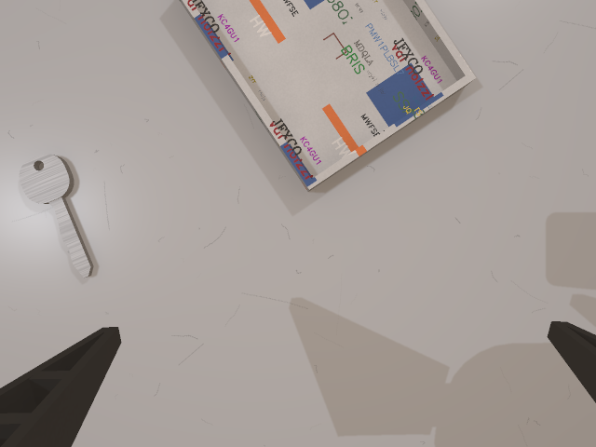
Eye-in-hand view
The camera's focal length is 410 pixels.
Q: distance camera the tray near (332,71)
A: Approx. 16.5 centimetres.
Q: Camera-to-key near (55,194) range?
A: Approx. 16.2 centimetres.
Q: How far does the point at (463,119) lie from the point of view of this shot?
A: Approx. 16.9 centimetres.
